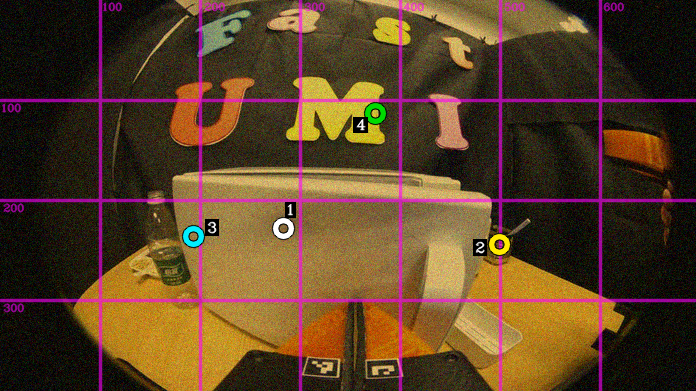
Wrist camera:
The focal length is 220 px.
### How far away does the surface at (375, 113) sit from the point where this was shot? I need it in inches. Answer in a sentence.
The depth is 28.6in.

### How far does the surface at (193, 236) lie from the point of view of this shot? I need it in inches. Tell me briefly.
Estimated at 7.3in.

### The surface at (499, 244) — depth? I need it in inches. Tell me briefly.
Roughly 17.0in from the viewpoint.

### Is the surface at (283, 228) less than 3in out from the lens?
No

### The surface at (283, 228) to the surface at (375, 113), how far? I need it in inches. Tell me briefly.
~27.8in

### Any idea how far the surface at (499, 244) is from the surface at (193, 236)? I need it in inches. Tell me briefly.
roughly 24.2in

